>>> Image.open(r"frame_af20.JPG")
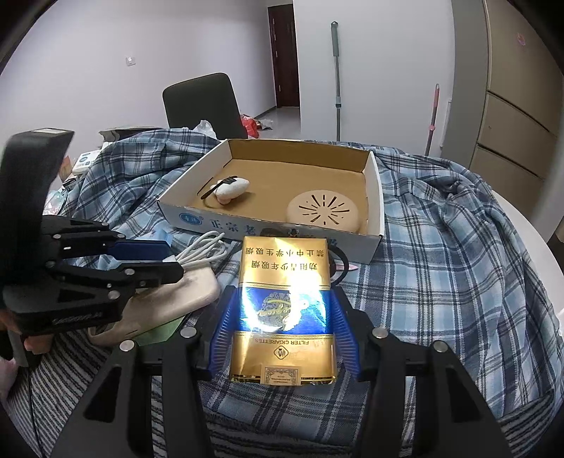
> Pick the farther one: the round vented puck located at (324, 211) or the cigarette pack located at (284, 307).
round vented puck
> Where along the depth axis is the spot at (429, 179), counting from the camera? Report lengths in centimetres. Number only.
27
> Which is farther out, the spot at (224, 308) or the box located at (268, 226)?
box located at (268, 226)
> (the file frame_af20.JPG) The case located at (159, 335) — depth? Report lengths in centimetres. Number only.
14
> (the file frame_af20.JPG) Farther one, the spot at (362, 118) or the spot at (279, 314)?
spot at (362, 118)
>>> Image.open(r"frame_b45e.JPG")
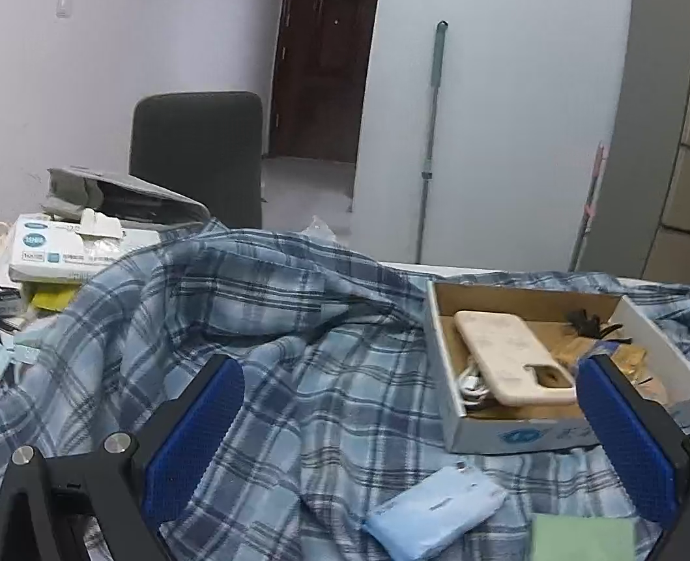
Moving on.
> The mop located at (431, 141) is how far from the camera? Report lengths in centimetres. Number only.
131
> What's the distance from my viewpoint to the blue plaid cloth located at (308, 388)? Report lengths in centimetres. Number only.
30
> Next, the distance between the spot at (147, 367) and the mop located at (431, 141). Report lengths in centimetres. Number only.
129
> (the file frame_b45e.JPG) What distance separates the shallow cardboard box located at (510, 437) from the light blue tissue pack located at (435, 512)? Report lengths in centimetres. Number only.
8
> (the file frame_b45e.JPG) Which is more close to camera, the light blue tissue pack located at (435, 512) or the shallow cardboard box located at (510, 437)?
light blue tissue pack
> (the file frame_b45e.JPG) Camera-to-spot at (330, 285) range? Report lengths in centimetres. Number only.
34
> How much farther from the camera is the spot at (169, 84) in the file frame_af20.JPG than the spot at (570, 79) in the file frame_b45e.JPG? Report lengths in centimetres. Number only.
31
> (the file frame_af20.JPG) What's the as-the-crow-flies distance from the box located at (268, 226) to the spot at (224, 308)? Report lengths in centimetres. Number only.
10
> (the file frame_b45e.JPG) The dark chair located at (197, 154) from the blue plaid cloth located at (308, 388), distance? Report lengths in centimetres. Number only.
80
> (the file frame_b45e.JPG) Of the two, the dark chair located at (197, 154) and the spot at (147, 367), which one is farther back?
dark chair located at (197, 154)
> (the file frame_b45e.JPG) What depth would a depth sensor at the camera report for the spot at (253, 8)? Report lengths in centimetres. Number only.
278
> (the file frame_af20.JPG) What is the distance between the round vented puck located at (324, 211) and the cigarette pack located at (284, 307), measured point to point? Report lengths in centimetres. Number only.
14
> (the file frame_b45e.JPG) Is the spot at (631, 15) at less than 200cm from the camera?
Yes.
